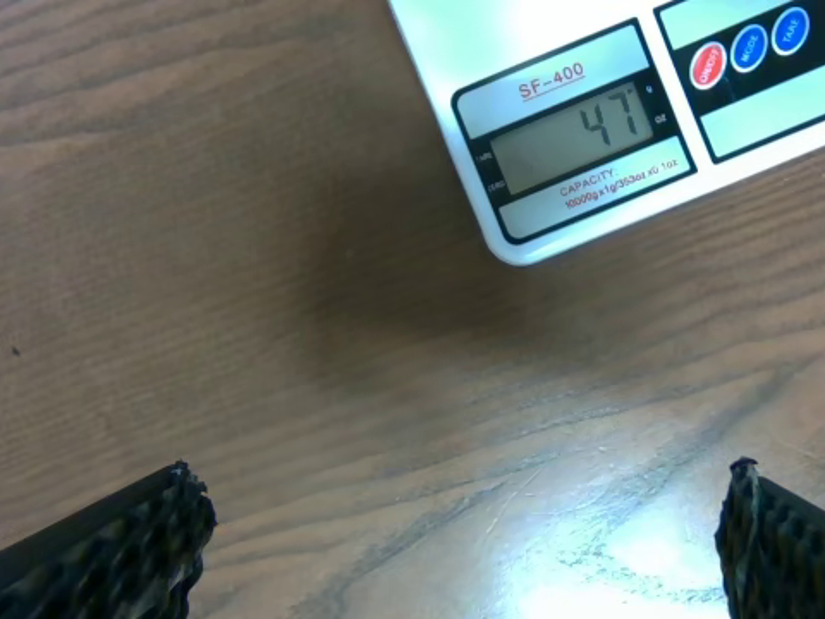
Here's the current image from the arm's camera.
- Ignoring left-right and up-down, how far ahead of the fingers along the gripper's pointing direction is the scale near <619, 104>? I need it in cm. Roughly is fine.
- 12 centimetres
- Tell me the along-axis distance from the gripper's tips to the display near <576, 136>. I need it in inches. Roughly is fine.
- 5 inches
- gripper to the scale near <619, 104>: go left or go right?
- Right
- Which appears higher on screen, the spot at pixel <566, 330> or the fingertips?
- The spot at pixel <566, 330>
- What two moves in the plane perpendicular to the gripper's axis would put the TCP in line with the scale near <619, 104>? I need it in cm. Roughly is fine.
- Right by 5 centimetres, up by 5 centimetres
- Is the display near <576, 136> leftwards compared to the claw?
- Nope
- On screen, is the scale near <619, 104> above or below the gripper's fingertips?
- Above
